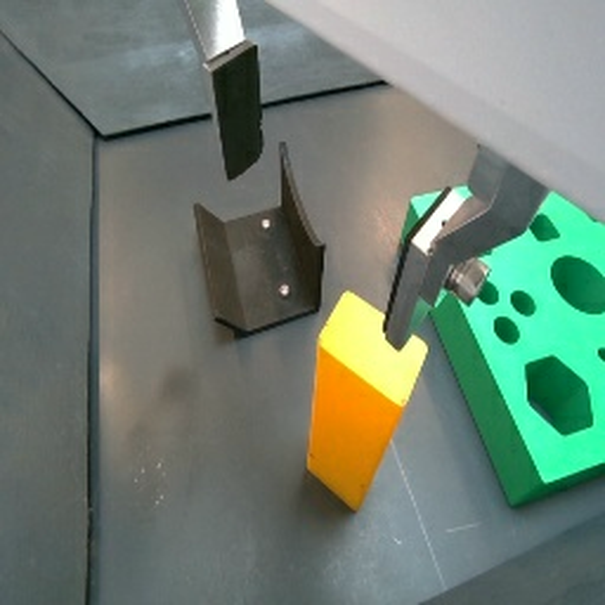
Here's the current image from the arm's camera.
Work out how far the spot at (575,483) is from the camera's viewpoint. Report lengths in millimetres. Approximately 296 millimetres.
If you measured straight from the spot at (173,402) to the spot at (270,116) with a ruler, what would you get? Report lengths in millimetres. Approximately 349 millimetres.
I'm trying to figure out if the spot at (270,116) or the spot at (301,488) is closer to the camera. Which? The spot at (301,488).
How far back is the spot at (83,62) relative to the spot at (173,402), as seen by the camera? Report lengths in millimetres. Approximately 151 millimetres.
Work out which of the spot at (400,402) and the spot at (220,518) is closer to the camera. The spot at (400,402).
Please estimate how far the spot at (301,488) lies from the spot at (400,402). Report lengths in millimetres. Approximately 158 millimetres.
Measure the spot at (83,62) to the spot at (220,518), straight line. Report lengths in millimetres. Approximately 473 millimetres.
